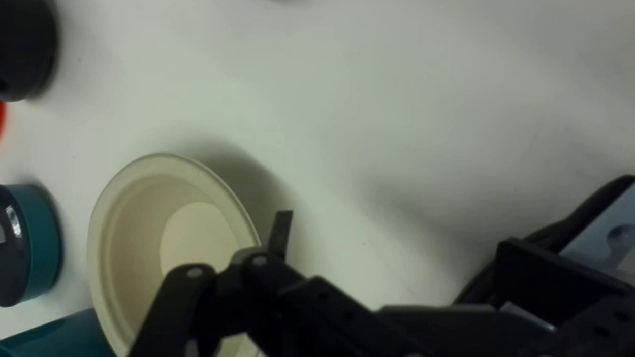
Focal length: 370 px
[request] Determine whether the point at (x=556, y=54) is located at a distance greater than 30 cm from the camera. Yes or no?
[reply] No
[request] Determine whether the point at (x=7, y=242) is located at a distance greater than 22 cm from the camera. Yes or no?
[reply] Yes
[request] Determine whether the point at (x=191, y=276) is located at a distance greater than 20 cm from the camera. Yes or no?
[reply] No
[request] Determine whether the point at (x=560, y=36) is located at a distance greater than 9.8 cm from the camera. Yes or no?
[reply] Yes
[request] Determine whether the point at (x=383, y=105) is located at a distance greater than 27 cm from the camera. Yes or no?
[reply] No
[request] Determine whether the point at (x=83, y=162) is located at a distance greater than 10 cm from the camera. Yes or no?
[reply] Yes
